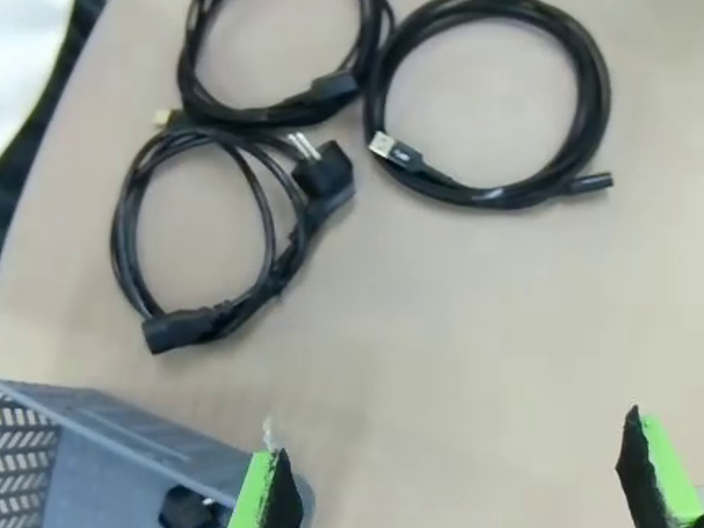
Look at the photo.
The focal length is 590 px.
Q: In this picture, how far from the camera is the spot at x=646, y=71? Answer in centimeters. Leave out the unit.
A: 37.8
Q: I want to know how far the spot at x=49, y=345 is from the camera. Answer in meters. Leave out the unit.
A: 0.425
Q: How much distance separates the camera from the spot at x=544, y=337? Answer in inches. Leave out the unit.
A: 14.2
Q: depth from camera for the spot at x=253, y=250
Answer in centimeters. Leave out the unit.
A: 40.6
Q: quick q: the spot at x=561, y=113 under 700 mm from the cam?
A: yes
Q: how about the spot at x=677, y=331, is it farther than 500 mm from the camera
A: no
